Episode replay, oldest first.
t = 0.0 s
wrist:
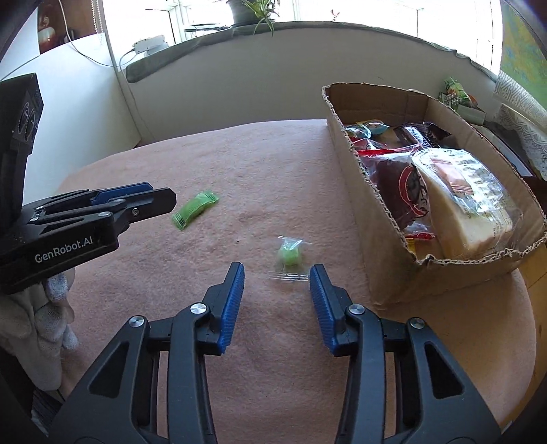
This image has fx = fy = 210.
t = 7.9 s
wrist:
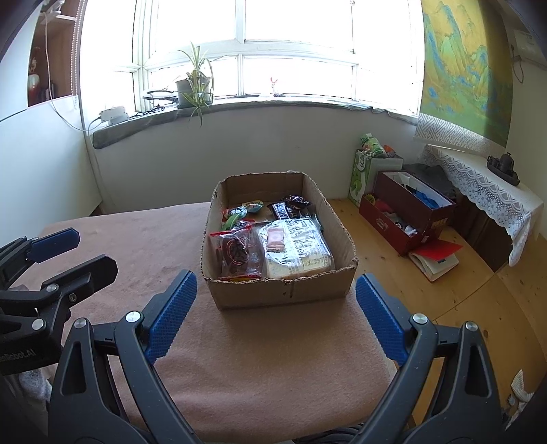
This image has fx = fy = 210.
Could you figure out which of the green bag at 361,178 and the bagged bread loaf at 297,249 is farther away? the green bag
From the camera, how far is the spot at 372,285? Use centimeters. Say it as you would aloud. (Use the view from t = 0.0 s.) twelve centimetres
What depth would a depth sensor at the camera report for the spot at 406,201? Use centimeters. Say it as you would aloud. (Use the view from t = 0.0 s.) eleven centimetres
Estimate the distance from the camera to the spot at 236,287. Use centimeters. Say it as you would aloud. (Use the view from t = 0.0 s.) ten centimetres
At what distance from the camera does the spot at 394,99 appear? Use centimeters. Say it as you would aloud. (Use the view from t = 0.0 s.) twenty-three centimetres
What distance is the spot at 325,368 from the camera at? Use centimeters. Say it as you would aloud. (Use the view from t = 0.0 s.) nine centimetres
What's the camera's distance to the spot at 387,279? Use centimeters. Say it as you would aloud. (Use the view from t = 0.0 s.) nine centimetres
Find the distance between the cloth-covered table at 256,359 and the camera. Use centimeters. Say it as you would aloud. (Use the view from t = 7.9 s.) eighteen centimetres
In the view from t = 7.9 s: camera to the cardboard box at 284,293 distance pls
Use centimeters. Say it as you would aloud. twenty-one centimetres
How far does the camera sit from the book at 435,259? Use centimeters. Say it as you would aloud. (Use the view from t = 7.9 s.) fifty-one centimetres
